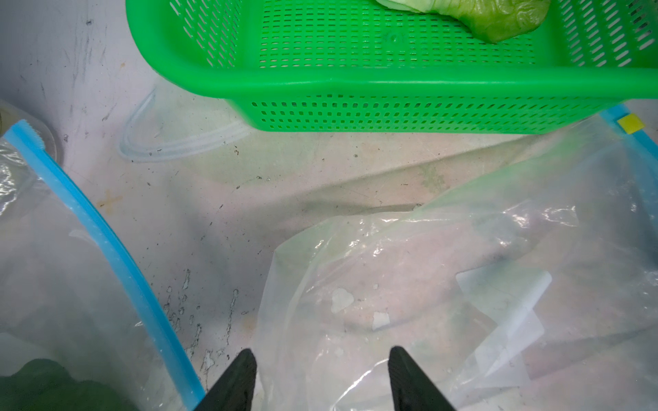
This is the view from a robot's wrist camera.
To center the cabbage located at (497, 20) on the tool axis, the gripper moves 0.150 m to the right and 0.141 m up.
The green basket located at (435, 80) is positioned to the gripper's right.
In gripper coordinates, the vertical delta from the gripper's pointing axis to the green basket located at (435, 80) is 0.094 m up.
In the pointing direction, the distance still to close between the jaws and the cabbage located at (497, 20) is 0.186 m.
Along where the gripper points, the separation between its tips and the green basket located at (435, 80) is 0.074 m.
